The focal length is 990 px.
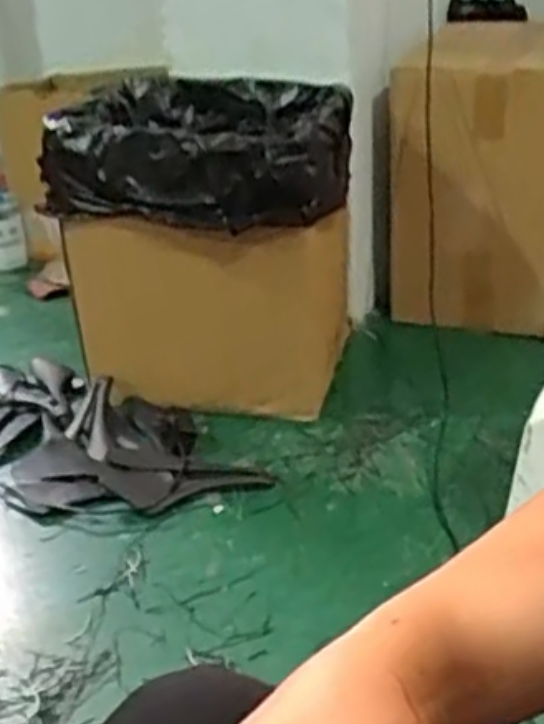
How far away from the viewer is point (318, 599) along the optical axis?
3.759 ft

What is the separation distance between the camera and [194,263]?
1.384 meters

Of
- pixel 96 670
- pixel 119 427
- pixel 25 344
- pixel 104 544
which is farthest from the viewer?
pixel 25 344

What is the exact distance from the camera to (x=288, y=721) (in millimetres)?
299

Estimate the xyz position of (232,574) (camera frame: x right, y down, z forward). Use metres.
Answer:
(-0.048, 0.256, 1.177)

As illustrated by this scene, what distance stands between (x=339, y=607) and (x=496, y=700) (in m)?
0.820

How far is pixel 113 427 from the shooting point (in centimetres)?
145.1

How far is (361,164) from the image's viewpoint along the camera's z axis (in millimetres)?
1614

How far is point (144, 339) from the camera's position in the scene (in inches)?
57.30

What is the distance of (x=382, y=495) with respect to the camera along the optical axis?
1.316 metres

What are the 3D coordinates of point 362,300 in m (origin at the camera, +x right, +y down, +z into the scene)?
(0.156, -0.104, 1.744)

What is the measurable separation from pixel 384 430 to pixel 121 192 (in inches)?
20.06

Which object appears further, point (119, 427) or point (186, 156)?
point (119, 427)

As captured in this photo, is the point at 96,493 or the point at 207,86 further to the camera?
the point at 207,86

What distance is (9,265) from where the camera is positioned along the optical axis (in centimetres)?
202.5

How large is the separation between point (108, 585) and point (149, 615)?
3.62 inches

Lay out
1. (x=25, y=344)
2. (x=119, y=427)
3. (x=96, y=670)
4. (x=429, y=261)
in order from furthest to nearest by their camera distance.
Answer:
(x=25, y=344), (x=429, y=261), (x=119, y=427), (x=96, y=670)

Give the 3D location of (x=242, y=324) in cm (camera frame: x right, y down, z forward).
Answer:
(-4.4, -5.3, 145.6)

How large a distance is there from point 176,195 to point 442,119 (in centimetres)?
48.0

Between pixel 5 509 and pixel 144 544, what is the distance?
215 millimetres

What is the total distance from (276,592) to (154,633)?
0.155 meters

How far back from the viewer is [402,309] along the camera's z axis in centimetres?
164.8

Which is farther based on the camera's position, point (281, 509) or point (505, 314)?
point (505, 314)
